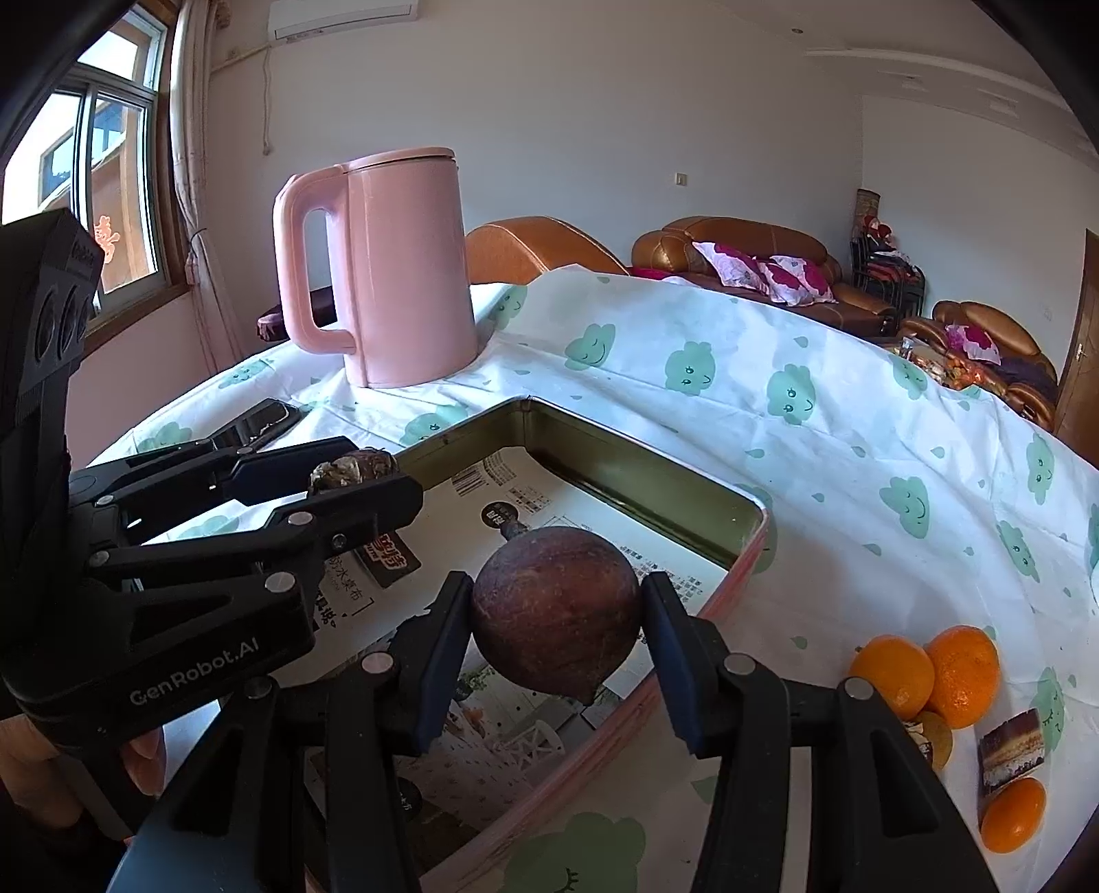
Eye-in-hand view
Would a sleeve tailored to the pink kettle be too loose on the dark brown round fruit located at (555, 596)?
=> Yes.
If you slide a card upward over the picture from the bottom, which of the dark brown round fruit located at (555, 596) or the pink kettle disappears sooner?
=> The dark brown round fruit.
Would the pink kettle lead if the dark brown round fruit located at (555, 596) and the pink kettle got reeled in toward the camera together?
=> No.
